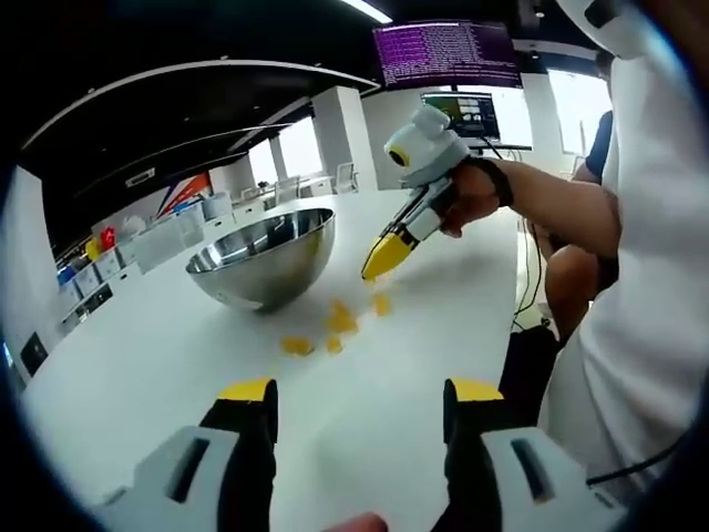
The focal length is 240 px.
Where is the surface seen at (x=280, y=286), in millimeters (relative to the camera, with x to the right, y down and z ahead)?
(-80, 15, 217)

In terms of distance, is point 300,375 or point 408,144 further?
point 408,144

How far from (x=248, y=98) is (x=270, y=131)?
2.06 m

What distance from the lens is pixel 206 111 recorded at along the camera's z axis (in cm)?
259.5

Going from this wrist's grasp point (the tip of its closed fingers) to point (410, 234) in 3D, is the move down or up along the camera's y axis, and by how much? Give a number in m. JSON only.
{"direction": "up", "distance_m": 0.086}

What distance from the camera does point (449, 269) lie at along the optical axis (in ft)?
0.92

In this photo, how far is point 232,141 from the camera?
15.201 ft

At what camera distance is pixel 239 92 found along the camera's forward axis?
252.8 centimetres

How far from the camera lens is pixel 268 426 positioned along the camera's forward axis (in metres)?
0.08

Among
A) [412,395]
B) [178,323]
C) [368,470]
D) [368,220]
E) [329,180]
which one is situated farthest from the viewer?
[329,180]

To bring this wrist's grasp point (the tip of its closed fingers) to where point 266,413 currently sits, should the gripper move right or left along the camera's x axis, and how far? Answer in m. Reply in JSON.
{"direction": "left", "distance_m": 0.037}

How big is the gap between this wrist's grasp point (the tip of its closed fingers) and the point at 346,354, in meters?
0.07

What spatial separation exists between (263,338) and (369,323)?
115mm

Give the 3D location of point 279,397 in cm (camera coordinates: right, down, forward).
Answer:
(-6.5, 9.8, 15.6)

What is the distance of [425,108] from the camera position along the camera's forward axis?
0.651 ft

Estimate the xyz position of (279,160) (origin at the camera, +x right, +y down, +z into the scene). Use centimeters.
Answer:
(-211.8, -281.1, 518.4)

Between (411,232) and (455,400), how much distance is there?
164mm

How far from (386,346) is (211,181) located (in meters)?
7.66

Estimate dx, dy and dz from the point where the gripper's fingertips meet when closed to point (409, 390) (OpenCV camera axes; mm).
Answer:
(34, 32, 21)

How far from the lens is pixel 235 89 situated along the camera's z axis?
235.7 centimetres

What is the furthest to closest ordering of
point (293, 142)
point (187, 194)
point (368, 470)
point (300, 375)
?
point (187, 194) → point (293, 142) → point (300, 375) → point (368, 470)

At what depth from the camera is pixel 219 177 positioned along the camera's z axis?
566.2cm

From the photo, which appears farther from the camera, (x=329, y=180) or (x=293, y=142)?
(x=293, y=142)

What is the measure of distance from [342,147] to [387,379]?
4386mm

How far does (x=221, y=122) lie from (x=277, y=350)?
16.894ft

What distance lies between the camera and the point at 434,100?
740 mm
